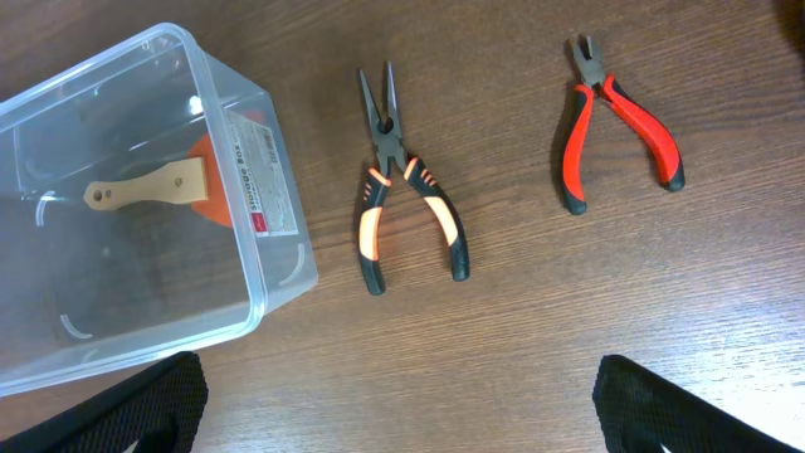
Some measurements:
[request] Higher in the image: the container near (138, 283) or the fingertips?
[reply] the container near (138, 283)
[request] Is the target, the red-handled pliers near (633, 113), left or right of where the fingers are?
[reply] right
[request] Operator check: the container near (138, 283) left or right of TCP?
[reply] left
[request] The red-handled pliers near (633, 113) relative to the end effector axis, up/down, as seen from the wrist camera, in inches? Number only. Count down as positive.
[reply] -1.2
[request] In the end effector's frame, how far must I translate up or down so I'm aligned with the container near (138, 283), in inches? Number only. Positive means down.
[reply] 5.1
